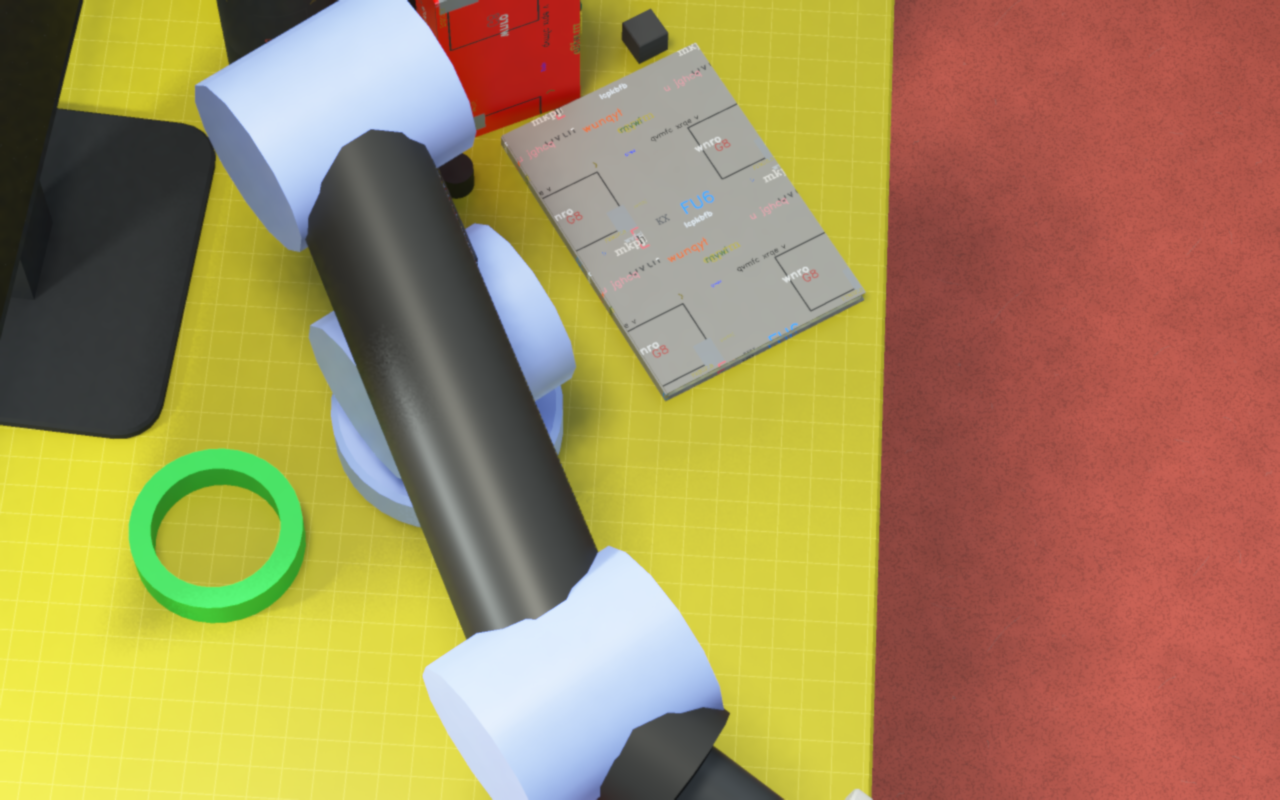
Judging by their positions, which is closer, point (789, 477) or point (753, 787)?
point (753, 787)

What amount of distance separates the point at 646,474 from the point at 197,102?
363 millimetres

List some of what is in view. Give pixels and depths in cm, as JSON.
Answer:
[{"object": "book", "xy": [682, 221], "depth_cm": 190.3}]

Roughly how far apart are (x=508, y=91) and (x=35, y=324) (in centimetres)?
32.4

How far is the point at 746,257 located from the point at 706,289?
3.4cm

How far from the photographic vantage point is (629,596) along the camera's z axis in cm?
153.1

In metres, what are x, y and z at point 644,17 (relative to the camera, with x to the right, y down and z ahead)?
(0.003, -0.244, 1.955)

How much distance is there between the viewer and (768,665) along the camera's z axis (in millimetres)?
1786

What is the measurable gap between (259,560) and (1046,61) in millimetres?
1342

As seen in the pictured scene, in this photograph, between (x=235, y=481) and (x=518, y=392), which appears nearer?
(x=518, y=392)

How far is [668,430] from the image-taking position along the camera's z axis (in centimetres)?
185.2

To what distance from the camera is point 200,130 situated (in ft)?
6.327

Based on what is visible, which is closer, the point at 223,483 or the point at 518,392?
the point at 518,392

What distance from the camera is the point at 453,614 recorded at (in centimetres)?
179.7

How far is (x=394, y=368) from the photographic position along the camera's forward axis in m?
1.586

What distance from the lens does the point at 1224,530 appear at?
8.909 ft

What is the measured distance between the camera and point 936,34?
9.642 feet

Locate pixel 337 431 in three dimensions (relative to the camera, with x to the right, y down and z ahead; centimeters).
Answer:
(-17.9, 1.9, 181.1)
